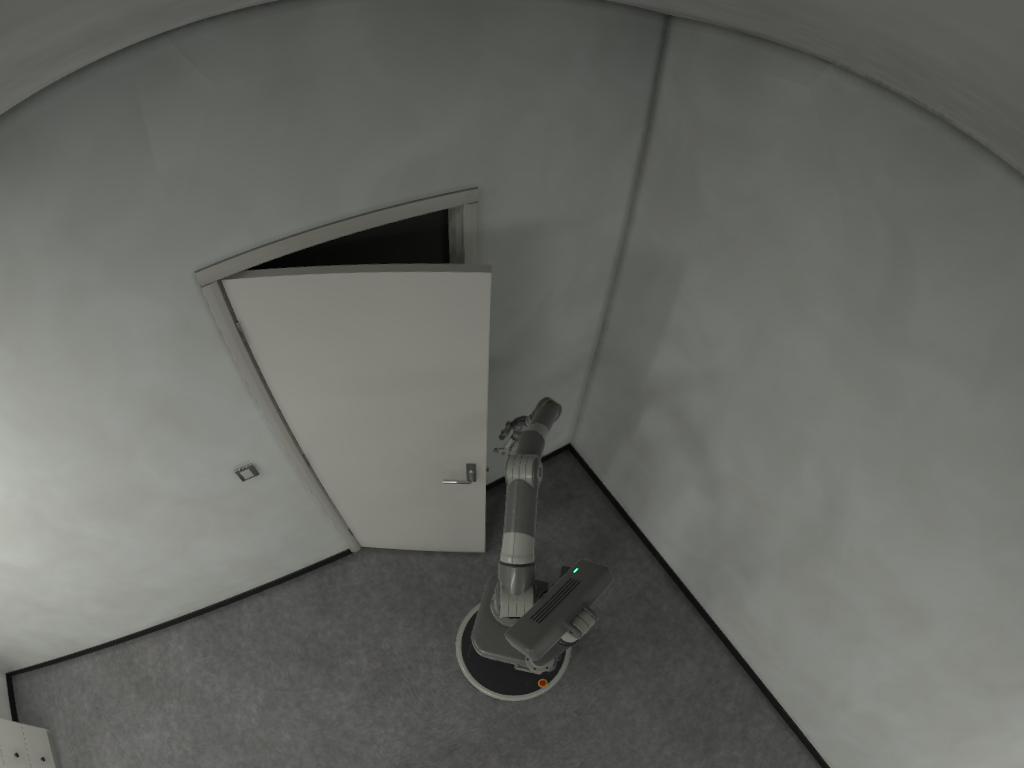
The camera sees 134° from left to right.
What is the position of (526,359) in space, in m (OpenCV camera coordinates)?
(0.070, -0.118, 2.110)

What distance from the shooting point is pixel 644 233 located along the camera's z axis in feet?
5.745

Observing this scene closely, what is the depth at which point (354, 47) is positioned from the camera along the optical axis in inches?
31.96

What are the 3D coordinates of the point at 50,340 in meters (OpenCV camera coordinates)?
(-1.331, -0.125, 0.758)

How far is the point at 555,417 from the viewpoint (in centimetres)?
158.9

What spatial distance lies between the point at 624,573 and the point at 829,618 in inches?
51.92

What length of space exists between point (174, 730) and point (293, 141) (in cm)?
314.7

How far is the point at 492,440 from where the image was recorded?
97.05 inches

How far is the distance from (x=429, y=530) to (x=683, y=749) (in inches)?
78.02

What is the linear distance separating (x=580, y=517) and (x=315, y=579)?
1.746m

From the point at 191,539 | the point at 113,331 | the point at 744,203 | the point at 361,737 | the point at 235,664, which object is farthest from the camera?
the point at 235,664

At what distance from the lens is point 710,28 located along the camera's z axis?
1.025m

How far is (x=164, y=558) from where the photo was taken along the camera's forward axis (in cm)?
157.7

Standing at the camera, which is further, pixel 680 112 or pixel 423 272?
pixel 680 112

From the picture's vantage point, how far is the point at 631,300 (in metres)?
1.995

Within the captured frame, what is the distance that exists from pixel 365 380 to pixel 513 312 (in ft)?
2.373

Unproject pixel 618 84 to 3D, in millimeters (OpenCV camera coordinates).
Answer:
(376, -1057, 1271)

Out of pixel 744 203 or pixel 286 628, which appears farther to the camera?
pixel 286 628

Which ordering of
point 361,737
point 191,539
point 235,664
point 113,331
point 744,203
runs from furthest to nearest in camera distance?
point 235,664
point 361,737
point 191,539
point 744,203
point 113,331

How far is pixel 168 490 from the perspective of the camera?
1.368m

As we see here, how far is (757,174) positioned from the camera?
46.34 inches

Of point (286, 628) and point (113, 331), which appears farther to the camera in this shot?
point (286, 628)

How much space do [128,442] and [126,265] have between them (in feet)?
2.277
